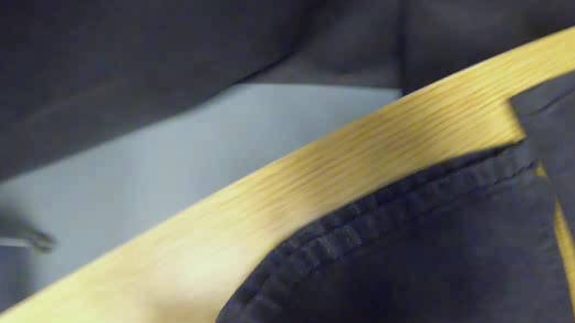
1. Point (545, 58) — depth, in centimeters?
18.8cm.
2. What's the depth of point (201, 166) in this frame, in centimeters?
105.0cm.
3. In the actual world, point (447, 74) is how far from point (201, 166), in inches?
30.0in.
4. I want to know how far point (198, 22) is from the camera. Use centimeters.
60.9cm.
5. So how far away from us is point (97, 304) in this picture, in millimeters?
146mm.
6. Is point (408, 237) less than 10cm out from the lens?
No.
